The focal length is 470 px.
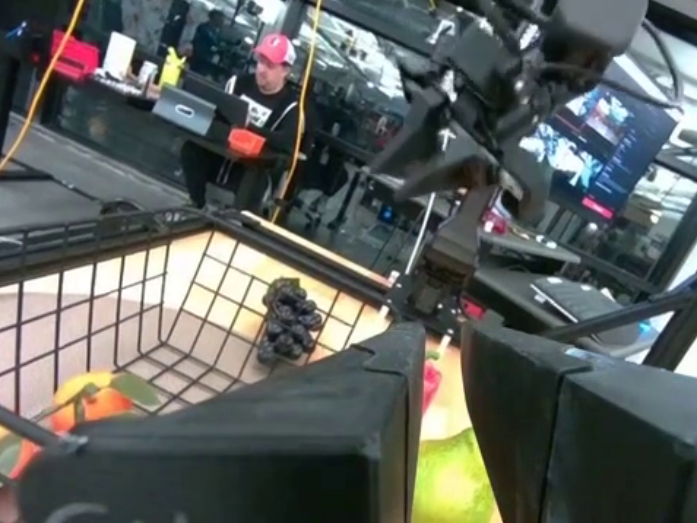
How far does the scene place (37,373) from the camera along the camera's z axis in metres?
0.35

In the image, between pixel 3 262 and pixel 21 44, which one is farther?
pixel 21 44

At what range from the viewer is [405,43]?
280.2 centimetres

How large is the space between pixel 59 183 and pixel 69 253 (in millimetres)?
2103

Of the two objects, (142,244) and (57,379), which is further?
(142,244)

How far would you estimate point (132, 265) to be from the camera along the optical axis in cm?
54.8

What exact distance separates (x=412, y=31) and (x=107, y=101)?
1.86 meters

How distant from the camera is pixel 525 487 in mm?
67

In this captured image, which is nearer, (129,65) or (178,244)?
(178,244)

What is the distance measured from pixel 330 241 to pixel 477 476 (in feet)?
9.21

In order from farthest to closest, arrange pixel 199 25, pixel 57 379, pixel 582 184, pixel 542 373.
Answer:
pixel 199 25, pixel 582 184, pixel 57 379, pixel 542 373

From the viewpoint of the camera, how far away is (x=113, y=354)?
398mm

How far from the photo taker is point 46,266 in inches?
18.10

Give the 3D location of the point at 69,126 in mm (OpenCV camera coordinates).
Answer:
(-1630, -796, 2952)

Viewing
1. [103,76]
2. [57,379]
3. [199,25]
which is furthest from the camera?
[199,25]

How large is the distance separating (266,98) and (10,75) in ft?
3.04

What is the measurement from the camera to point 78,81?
5.245 ft

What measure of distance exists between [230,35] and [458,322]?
2.74 m

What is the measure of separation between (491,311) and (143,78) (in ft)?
4.50

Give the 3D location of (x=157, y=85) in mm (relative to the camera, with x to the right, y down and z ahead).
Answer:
(-620, -577, 1618)

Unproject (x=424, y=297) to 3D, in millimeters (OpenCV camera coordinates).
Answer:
(115, 53, 694)

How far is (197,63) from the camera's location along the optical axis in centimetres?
292.8

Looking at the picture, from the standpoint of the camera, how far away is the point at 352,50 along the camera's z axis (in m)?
2.89
